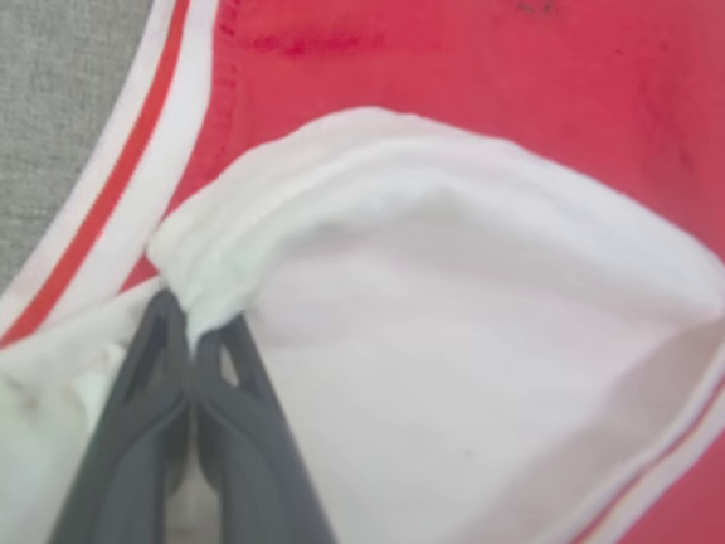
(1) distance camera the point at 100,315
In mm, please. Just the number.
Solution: 94
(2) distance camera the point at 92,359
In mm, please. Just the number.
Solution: 90
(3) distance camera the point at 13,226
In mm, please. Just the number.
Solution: 97
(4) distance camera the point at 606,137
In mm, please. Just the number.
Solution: 170
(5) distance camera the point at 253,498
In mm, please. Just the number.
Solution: 66
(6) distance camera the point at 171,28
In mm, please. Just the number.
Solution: 126
